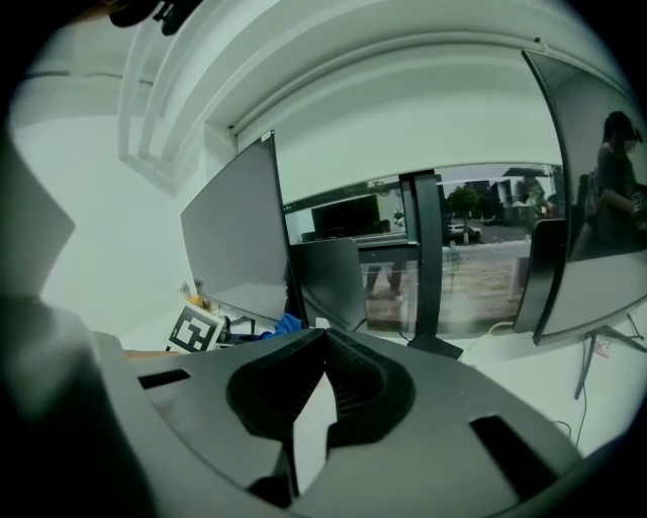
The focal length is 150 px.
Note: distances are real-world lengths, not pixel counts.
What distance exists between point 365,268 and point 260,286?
1.562 feet

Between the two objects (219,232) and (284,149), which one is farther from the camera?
(284,149)

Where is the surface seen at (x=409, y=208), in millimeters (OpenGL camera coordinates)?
(317, 178, -522)

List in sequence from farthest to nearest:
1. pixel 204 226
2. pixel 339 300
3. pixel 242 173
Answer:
pixel 204 226
pixel 339 300
pixel 242 173

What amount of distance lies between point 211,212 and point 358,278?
415 millimetres

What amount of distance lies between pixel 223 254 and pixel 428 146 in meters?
0.71

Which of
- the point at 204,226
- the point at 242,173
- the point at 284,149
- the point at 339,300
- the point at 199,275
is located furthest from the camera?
the point at 284,149

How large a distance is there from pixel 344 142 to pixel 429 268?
58.9cm

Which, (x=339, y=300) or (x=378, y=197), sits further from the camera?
(x=378, y=197)

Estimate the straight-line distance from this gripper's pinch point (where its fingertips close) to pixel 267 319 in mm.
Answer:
296

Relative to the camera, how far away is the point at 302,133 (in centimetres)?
57.3

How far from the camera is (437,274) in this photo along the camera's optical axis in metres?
0.51

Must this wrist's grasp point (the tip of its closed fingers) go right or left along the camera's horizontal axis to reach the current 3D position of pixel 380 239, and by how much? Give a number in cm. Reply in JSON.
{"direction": "right", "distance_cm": 24.5}

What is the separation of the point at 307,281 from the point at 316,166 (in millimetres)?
493

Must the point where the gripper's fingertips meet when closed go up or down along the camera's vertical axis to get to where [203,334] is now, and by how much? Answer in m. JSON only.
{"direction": "down", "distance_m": 0.042}

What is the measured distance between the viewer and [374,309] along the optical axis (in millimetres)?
694

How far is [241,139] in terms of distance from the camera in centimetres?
74.6

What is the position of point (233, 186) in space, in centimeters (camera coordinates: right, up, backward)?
(-20.2, 15.1, -28.7)

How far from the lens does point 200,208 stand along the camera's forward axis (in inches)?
15.20

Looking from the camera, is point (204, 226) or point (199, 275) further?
point (199, 275)

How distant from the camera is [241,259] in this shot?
33.2cm

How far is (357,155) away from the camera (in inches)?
19.90

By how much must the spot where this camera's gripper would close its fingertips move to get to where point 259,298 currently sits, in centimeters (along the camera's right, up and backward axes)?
(-15.1, -4.9, -23.3)

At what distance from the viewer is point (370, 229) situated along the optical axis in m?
0.67

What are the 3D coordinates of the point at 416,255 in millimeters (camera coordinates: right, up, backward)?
(360, 3, -560)

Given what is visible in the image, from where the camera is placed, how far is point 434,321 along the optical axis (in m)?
0.55

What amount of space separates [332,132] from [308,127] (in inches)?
4.83
